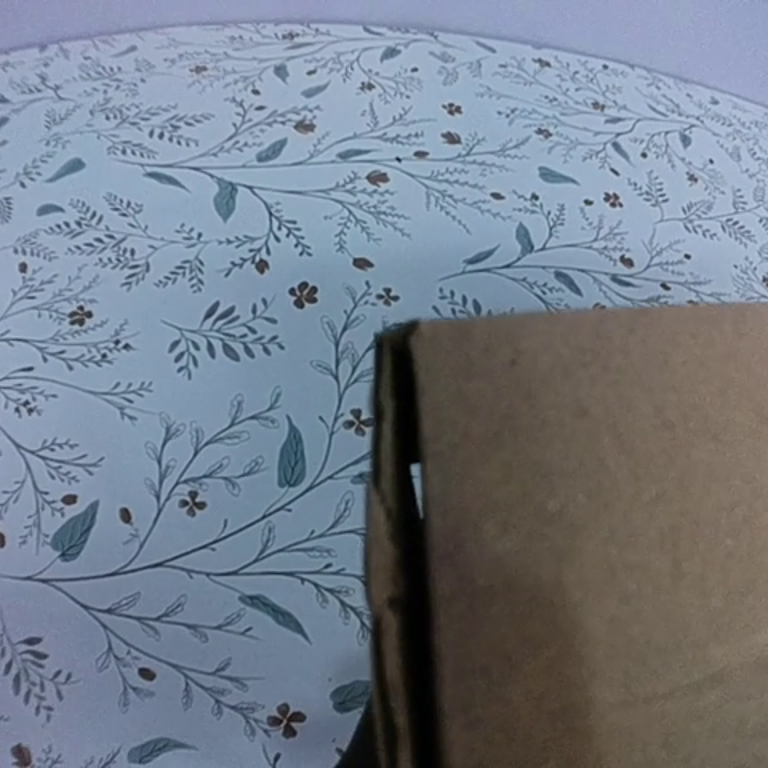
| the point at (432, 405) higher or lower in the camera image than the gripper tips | higher |
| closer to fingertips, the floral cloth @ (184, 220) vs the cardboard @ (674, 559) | the cardboard |
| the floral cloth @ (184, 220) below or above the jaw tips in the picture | above |
